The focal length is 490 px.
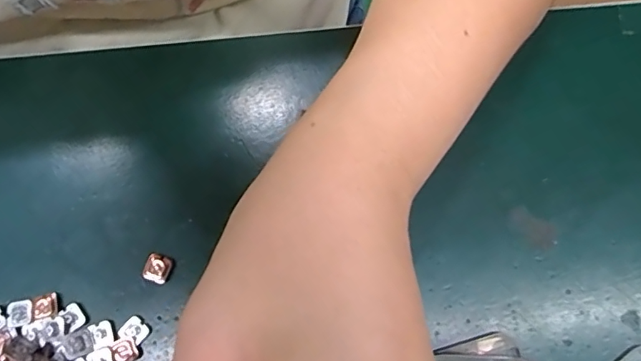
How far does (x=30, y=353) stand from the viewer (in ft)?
0.64

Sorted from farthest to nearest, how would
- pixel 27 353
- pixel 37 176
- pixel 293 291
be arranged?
1. pixel 37 176
2. pixel 27 353
3. pixel 293 291

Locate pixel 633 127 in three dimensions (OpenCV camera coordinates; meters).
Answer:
(0.139, -0.024, 0.218)

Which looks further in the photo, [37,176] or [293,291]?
[37,176]

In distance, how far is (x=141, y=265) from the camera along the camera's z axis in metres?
0.20

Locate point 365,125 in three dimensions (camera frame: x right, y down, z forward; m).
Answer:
(0.013, -0.016, 0.142)

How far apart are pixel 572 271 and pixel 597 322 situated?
2.2 centimetres

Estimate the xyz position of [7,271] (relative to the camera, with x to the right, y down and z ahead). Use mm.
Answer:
(-132, 38, 206)

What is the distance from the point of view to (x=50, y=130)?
221mm

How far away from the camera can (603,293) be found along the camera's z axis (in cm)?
20.2

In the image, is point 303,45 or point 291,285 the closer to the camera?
point 291,285

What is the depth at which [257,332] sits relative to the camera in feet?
0.37

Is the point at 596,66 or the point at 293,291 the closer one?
the point at 293,291

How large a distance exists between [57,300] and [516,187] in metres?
0.20

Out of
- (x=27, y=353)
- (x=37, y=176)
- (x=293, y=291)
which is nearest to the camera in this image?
(x=293, y=291)

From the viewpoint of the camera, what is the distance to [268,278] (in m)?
0.12

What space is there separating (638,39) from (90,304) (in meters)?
0.27

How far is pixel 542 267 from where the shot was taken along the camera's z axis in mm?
205

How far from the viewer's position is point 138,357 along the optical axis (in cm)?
19.8

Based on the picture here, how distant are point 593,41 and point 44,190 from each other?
25.8 cm

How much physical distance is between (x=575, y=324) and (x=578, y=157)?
0.234 feet

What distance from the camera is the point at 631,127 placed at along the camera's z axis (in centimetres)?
21.8

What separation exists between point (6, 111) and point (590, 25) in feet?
0.89
